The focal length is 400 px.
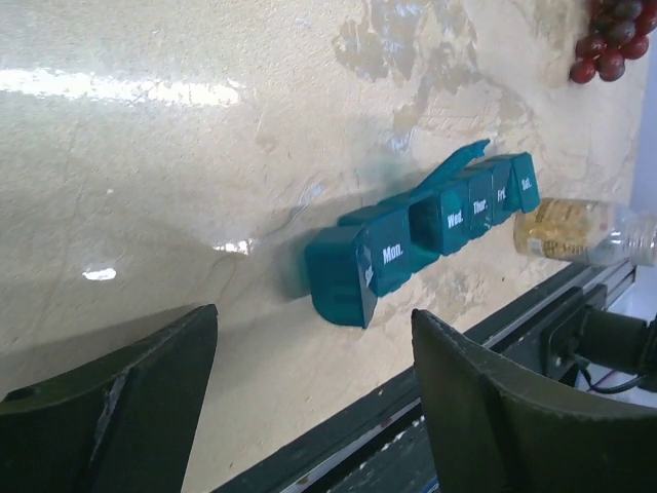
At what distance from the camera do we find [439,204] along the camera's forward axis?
8.10 inches

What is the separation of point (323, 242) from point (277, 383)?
0.073m

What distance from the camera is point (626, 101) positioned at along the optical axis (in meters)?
0.506

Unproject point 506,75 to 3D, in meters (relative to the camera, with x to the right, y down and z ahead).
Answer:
(0.125, -0.127, 0.289)

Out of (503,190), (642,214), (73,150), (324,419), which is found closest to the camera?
(73,150)

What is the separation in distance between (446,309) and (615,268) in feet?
1.525

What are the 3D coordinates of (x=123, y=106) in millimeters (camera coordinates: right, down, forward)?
(-67, -45, 126)

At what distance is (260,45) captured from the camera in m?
0.154

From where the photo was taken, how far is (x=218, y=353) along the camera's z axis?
0.532 ft

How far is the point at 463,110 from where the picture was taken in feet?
0.842

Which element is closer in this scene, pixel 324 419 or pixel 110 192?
pixel 110 192

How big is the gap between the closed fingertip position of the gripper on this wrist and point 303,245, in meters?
0.044

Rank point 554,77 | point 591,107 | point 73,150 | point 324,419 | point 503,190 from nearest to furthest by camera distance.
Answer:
point 73,150 < point 324,419 < point 503,190 < point 554,77 < point 591,107

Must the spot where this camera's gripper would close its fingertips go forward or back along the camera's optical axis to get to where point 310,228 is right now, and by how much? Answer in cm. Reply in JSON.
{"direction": "forward", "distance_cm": 3.7}

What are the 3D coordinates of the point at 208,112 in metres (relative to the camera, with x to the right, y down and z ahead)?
(-0.046, -0.050, 0.145)

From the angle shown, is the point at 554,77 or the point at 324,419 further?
the point at 554,77

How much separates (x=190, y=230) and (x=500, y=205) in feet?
0.650

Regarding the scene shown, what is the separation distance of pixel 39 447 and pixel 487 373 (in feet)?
0.265

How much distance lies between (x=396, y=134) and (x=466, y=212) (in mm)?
60

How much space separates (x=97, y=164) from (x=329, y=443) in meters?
0.179

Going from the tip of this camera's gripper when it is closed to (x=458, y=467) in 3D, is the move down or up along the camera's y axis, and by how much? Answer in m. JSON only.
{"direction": "down", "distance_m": 0.028}

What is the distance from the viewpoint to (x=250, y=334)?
172mm

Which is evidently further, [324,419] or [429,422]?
[324,419]

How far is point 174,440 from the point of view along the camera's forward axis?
0.106 metres

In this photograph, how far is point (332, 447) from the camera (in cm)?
22.4

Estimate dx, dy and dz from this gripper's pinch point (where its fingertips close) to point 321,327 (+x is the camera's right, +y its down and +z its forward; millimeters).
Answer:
(2, 14, 52)

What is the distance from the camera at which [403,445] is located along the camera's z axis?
0.262m
